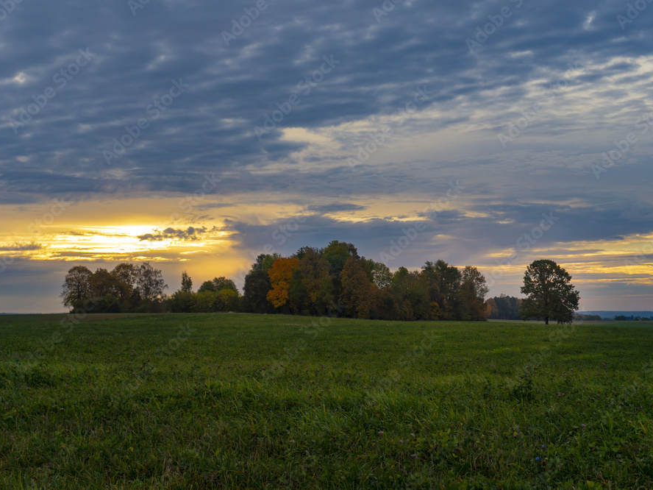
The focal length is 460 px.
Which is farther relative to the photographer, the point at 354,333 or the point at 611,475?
the point at 354,333

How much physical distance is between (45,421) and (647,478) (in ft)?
29.5

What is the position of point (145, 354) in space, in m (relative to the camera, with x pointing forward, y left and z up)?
(19.62, 7.64, -4.65)

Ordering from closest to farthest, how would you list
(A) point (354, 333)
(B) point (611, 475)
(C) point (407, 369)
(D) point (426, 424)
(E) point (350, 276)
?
(B) point (611, 475) → (D) point (426, 424) → (C) point (407, 369) → (A) point (354, 333) → (E) point (350, 276)

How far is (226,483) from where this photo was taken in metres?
5.82

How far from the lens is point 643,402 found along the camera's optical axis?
714 centimetres

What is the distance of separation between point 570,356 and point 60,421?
76.7 feet

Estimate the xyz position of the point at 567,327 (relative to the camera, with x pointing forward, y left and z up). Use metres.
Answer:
(44.90, -23.98, -8.22)

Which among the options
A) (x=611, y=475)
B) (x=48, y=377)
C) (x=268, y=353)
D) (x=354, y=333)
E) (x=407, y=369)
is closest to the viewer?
(x=611, y=475)

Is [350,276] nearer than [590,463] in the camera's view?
No

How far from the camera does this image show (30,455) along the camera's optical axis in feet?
22.5

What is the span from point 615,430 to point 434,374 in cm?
780

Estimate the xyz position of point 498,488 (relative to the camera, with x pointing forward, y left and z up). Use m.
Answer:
(5.21, -1.98, -2.81)

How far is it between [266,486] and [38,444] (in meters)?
3.96

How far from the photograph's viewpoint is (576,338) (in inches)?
1289

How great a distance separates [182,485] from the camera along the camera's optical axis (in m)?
5.82

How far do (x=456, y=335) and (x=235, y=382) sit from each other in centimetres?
2810

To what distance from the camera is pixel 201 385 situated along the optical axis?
927cm

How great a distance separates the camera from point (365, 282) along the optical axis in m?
74.3

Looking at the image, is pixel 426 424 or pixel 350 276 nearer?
pixel 426 424

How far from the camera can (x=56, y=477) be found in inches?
243

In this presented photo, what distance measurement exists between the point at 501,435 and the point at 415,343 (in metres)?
22.8

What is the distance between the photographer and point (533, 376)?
915cm
